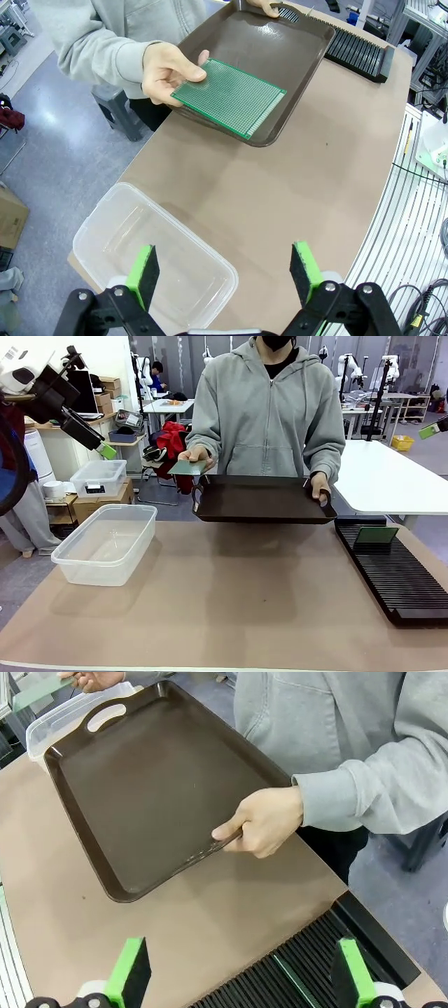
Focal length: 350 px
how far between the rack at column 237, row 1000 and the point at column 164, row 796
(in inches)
about 12.9 inches
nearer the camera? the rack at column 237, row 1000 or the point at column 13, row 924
the rack at column 237, row 1000
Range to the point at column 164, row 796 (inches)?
about 20.4 inches
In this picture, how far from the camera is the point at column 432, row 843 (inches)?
about 52.1 inches
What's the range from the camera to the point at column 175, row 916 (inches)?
about 23.3 inches
